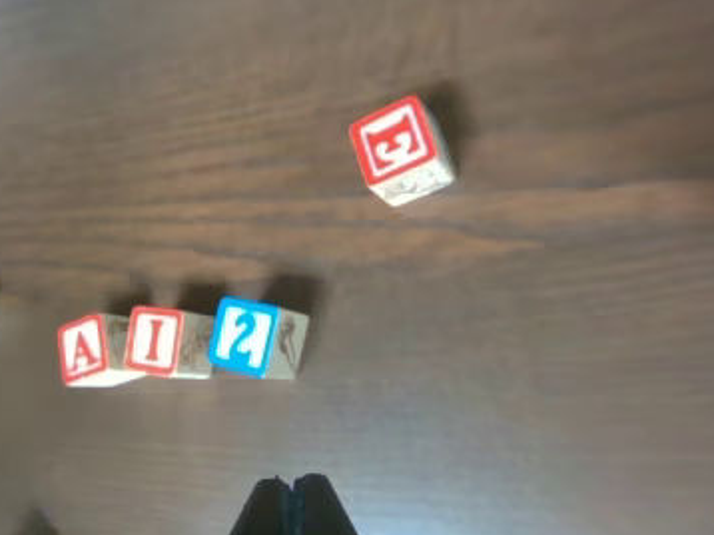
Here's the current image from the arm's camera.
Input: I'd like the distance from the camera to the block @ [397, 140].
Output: 10.0 inches
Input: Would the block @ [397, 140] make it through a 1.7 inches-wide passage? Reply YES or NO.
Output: YES
